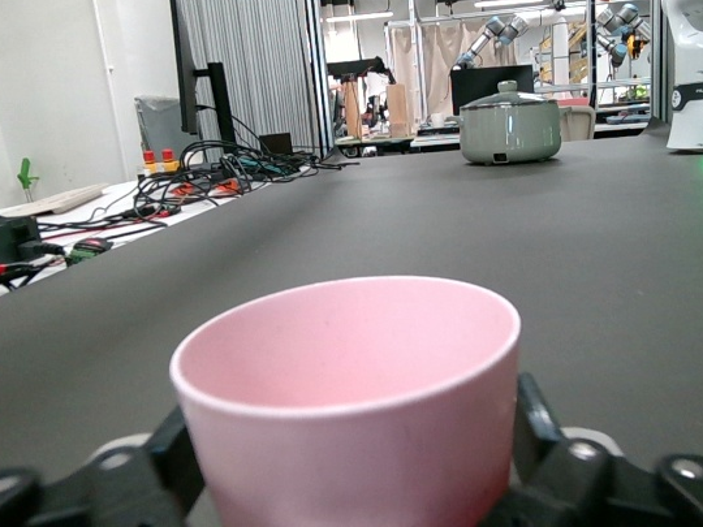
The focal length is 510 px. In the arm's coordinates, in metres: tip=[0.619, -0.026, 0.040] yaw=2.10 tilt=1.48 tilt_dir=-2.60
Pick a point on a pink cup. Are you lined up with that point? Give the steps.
Pink cup: pixel (356, 423)
Where the gripper would land if it went straight down: (382, 503)
Gap right in the picture ≈ 0.007 m (measured in the arm's xy plane; from this camera angle, the point appears left of the landing spot)
Gap up in the picture ≈ -0.070 m (measured in the arm's xy plane; from this camera angle, the point appears above the landing spot)
Picture right, in the arm's axes = (cos(yaw), sin(yaw)) = (cos(2.10), sin(2.10)) = (-0.505, 0.863)
Picture up, in the arm's axes = (-sin(yaw), cos(yaw)) = (-0.863, -0.505)
Move = gap right × picture right + gap up × picture up = 0.007 × (-0.505, 0.863) + (-0.070) × (-0.863, -0.505) = (0.057, 0.041) m
Goal = tip + move = (0.619, -0.026) + (0.057, 0.041) = (0.676, 0.015) m
Length of the move = √(0.057² + 0.041²) = 0.070 m
Lined up (within 0.02 m)? 0.070 ≥ 0.02, so no
